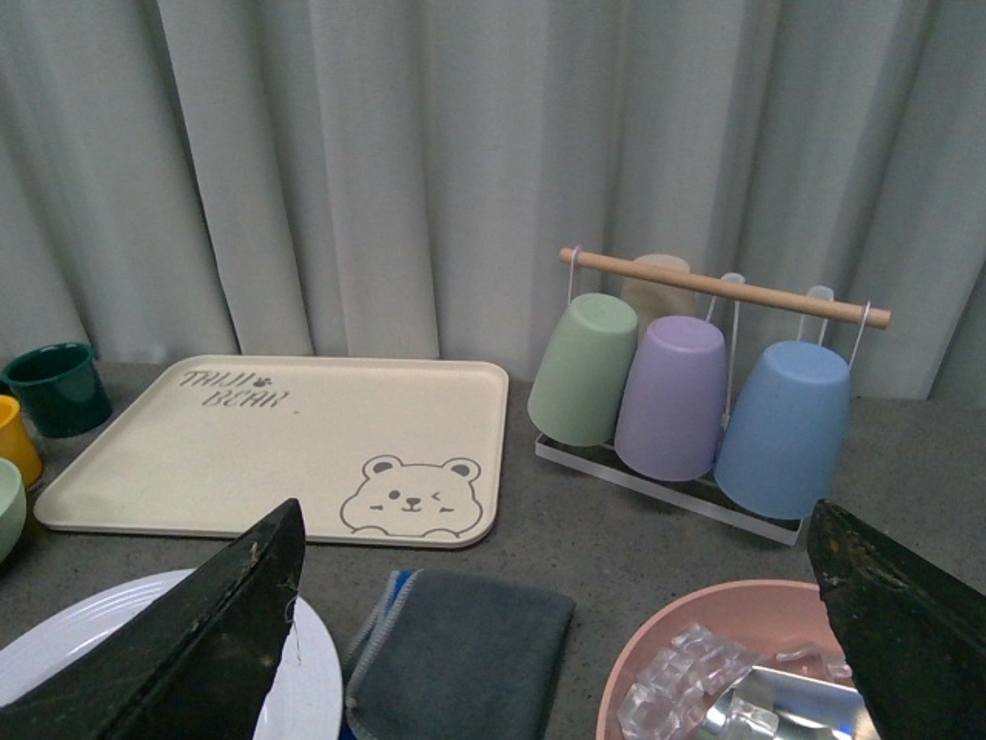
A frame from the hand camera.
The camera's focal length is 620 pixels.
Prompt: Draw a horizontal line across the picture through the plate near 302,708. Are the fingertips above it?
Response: Yes.

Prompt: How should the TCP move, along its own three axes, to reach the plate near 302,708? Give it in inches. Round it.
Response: It's 5 inches left, 10 inches down and 5 inches forward.

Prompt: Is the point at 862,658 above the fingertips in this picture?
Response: No.

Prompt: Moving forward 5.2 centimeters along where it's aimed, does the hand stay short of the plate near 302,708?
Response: yes

